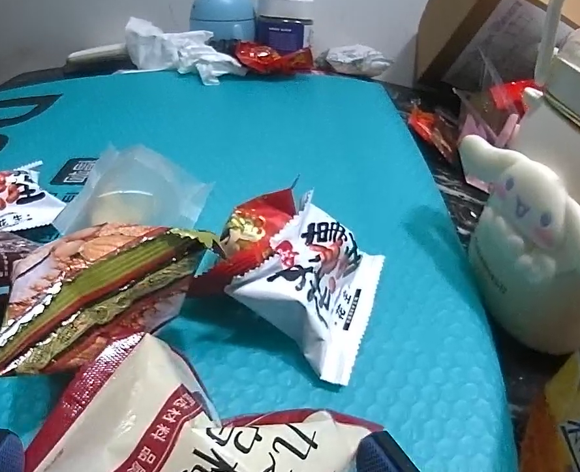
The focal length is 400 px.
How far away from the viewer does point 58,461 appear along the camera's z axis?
0.248ft

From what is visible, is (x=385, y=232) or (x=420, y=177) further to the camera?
(x=420, y=177)

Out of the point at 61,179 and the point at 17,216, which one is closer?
the point at 17,216

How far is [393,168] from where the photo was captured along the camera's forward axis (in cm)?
28.5

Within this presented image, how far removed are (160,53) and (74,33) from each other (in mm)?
207

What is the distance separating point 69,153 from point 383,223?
0.24 meters

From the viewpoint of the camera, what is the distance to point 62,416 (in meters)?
0.09

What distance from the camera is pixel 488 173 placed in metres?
0.17

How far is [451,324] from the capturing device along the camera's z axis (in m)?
0.17

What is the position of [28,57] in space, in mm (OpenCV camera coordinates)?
(-408, -330, 529)

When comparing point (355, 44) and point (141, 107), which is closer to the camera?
point (141, 107)

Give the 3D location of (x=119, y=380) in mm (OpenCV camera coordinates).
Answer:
(-44, 37, 92)

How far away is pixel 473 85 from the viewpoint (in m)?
0.44

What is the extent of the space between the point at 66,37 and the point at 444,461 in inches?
27.06

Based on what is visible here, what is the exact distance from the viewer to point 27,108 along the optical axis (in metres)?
0.37

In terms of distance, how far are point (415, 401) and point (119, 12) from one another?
605 millimetres

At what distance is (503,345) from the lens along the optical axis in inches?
7.50

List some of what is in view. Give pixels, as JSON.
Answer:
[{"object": "clear bag", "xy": [136, 190]}]
